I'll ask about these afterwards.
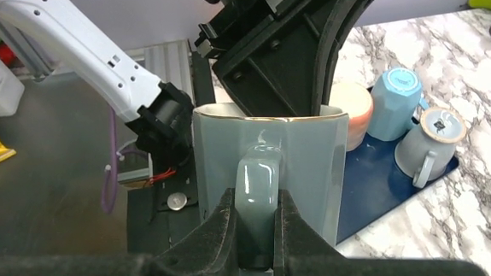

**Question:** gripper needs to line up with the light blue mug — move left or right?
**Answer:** Right

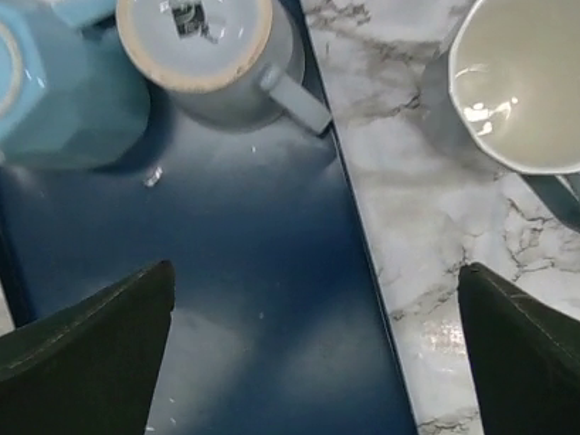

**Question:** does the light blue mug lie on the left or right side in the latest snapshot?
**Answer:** Left

